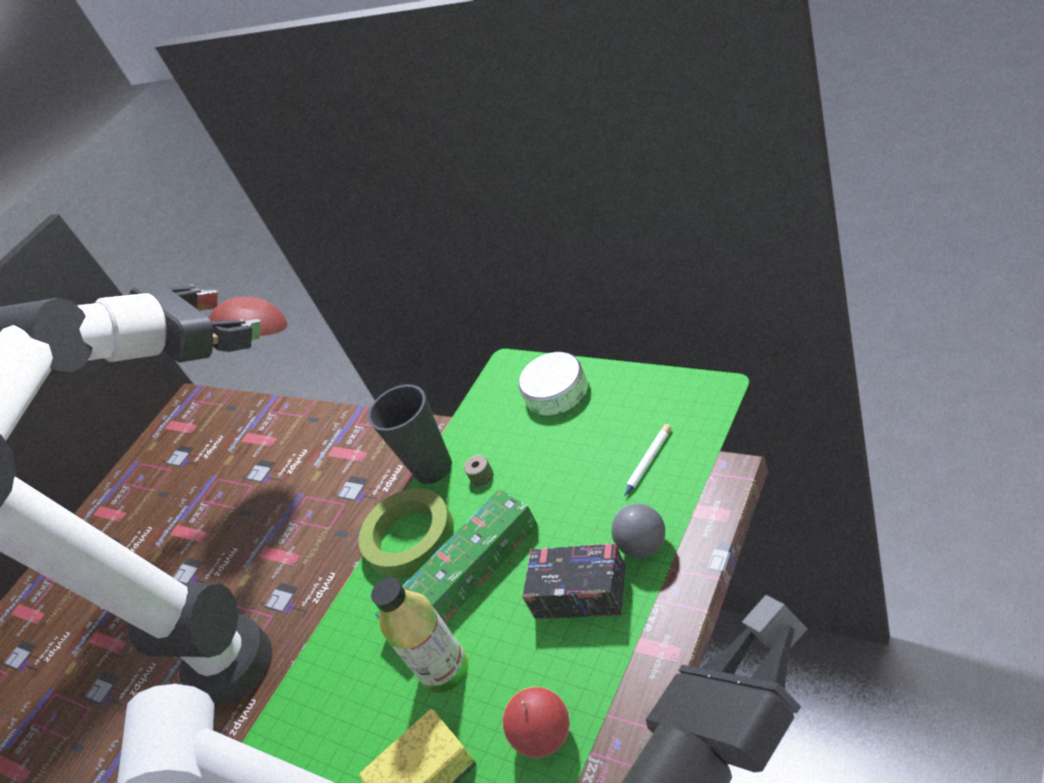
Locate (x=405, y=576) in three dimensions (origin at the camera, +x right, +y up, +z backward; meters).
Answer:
(-0.133, -0.211, -1.083)

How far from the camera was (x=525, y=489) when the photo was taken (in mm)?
1119

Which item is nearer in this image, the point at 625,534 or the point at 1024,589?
the point at 625,534

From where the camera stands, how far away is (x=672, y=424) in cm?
111.5

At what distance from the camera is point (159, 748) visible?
59.6cm

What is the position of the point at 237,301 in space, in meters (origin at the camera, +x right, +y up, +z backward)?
(-0.342, 0.108, -1.136)

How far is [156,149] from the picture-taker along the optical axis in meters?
4.946

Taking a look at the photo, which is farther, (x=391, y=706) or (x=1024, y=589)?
(x=1024, y=589)

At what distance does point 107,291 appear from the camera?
1.389 m

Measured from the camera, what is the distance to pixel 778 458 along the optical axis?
1545mm

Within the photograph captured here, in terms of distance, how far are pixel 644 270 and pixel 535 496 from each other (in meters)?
0.420

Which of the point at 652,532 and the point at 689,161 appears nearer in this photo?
the point at 652,532

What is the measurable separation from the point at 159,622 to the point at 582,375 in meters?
0.557

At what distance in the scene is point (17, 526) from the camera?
80.2 centimetres

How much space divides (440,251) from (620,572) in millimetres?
719

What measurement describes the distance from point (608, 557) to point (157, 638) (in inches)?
18.53

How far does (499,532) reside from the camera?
1037 millimetres
